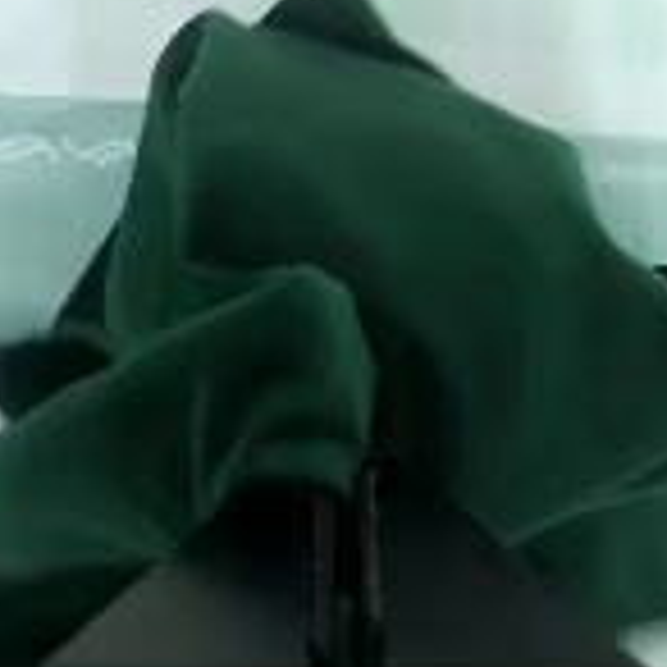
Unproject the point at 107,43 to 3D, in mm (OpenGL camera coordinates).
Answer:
(-84, 108, -407)

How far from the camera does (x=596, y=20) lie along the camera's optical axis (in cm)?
56.1

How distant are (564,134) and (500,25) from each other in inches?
2.50

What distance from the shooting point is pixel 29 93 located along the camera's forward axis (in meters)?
0.388

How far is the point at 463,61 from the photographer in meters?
0.507

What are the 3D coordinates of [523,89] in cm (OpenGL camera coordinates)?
(9.2, 11.9, -52.8)

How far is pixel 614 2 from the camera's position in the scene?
1.869ft

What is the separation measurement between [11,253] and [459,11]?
0.809ft

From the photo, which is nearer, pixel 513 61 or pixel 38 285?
pixel 38 285

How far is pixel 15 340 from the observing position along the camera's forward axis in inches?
14.71

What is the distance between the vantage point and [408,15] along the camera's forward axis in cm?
49.1

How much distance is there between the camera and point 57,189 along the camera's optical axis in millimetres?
389

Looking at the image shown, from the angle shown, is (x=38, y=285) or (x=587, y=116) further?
(x=587, y=116)

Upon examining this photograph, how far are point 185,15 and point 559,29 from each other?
210 millimetres

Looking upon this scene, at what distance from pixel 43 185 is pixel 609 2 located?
329mm

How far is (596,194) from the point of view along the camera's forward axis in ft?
1.816

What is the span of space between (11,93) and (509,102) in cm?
24.1

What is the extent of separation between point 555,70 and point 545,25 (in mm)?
23

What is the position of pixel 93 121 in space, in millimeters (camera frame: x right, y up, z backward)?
(-87, 77, -400)

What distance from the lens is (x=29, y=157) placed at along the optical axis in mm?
385
